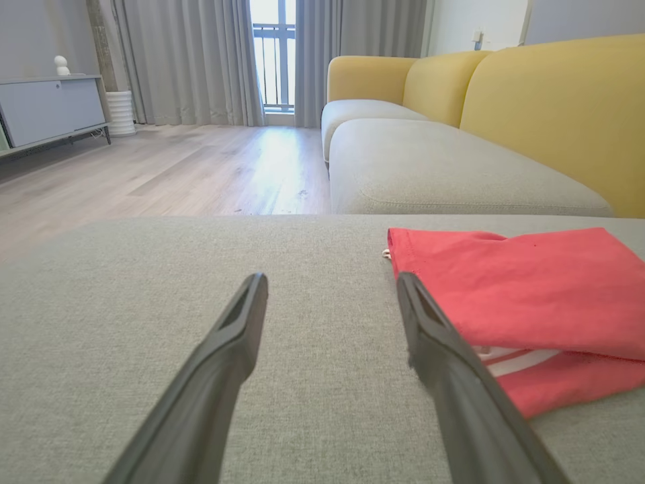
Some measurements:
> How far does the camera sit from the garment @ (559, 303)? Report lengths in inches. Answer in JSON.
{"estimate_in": 8.1}
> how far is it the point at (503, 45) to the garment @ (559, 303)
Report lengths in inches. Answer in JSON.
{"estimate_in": 81.5}
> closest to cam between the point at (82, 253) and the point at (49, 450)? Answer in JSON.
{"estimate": "point at (49, 450)"}
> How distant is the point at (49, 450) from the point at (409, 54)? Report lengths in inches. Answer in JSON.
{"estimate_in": 152.5}
